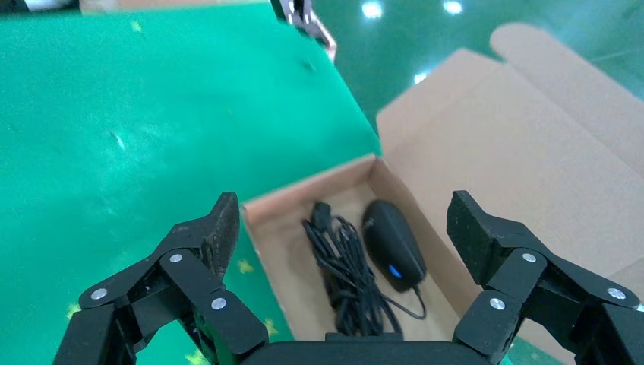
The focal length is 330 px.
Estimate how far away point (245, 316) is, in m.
0.078
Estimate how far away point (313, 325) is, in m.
0.335
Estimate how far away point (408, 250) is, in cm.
35.1
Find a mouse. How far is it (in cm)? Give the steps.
Pixel: (393, 245)
Edges: (370, 203), (412, 288)
Size in the image = √((412 − 370)² + (288 − 203)²) = 95 px
Real size ≈ 10.2 cm
Distance = focal length × real size ÷ size in the image = 330 × 10.2 ÷ 95 = 35.4 cm
